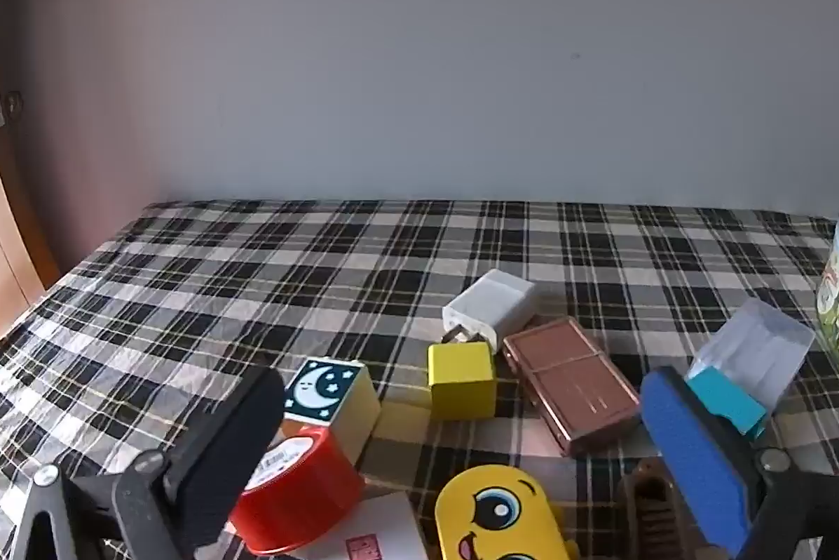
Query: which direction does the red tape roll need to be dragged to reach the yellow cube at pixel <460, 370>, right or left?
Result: right
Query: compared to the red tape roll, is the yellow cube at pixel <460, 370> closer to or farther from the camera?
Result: farther
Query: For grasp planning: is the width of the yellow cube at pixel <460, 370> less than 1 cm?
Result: no
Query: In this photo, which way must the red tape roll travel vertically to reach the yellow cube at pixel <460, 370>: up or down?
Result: up
